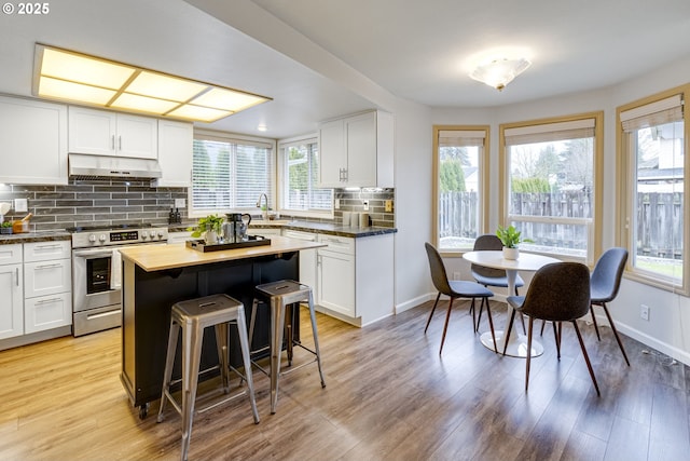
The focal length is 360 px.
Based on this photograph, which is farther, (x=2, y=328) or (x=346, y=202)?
(x=346, y=202)

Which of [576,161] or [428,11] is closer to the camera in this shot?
[428,11]

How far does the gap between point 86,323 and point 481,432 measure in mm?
3472

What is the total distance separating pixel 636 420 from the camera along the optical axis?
2.07 m

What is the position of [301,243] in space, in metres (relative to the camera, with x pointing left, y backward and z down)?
(0.33, -2.70, 0.10)

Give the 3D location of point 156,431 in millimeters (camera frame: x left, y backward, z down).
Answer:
(1047, -1978, 1116)

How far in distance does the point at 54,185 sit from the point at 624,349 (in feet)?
18.1

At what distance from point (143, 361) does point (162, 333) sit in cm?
18

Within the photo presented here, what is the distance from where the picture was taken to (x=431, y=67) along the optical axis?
10.0ft

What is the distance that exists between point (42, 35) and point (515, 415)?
3535 millimetres

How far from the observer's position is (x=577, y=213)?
12.7 feet

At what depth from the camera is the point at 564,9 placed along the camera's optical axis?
2.13 metres

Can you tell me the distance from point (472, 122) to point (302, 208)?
2.64 meters

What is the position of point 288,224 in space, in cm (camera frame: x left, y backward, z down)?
(73, -460, -8)

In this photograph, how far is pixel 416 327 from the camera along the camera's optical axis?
11.7 ft

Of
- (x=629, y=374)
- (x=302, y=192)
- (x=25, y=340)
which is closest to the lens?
(x=629, y=374)

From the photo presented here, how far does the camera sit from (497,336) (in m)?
3.26

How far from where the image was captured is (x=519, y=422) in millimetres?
2070

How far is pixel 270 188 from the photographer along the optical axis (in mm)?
5684

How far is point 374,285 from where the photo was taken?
147 inches

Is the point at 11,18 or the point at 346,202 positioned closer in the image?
the point at 11,18

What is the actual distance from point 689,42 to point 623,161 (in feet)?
3.65

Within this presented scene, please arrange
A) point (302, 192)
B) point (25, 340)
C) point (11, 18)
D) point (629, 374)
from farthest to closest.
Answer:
point (302, 192)
point (25, 340)
point (629, 374)
point (11, 18)
